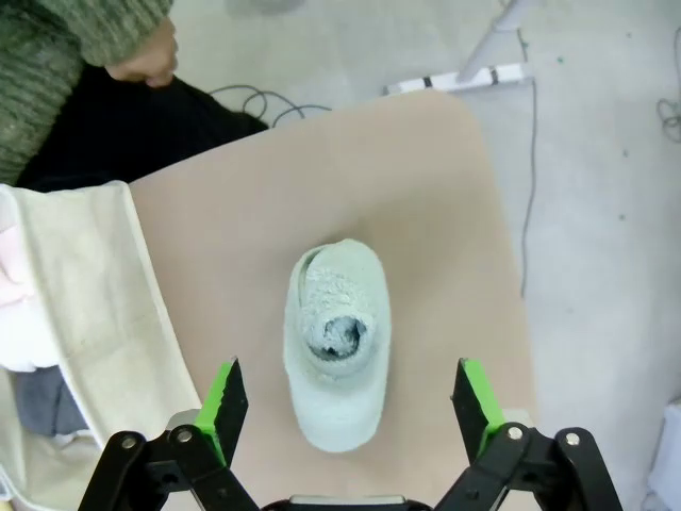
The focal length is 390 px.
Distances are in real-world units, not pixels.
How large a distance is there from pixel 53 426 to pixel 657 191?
1.802 metres

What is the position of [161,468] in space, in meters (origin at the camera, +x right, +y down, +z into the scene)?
(-0.048, 0.054, 0.085)

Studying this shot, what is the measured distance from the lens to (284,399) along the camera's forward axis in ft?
1.136

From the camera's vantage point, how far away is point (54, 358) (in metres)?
0.285

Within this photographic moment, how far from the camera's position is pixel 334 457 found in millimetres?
353

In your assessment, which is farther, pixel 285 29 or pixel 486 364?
pixel 285 29

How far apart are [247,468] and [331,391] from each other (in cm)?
18.1

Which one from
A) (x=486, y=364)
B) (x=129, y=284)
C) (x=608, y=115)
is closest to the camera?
(x=129, y=284)

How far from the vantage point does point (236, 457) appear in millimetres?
362

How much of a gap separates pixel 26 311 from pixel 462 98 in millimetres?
1270

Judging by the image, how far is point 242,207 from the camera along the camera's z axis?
32.4cm

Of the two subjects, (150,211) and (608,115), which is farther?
(608,115)

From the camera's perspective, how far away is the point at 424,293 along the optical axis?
323 mm

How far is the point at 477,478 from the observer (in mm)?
78

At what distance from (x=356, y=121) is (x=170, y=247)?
0.661 ft

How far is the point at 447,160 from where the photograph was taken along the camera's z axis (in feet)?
1.009

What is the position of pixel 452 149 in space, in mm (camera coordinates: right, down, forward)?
(94, -97, 306)
